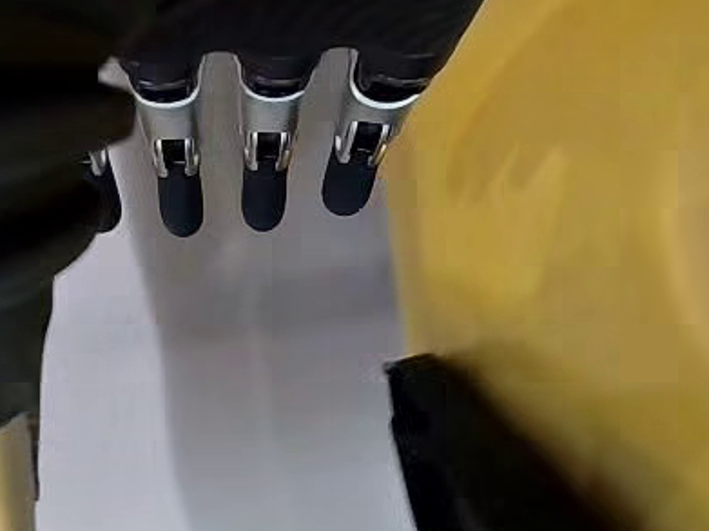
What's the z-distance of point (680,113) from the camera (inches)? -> ~4.3 in.
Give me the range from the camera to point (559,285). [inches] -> ~5.2 in.
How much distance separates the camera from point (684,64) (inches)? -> ~4.3 in.
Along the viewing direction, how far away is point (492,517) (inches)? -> ~4.9 in.
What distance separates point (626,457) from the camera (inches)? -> ~4.8 in.
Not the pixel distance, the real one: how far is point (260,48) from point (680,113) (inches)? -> ~2.8 in.
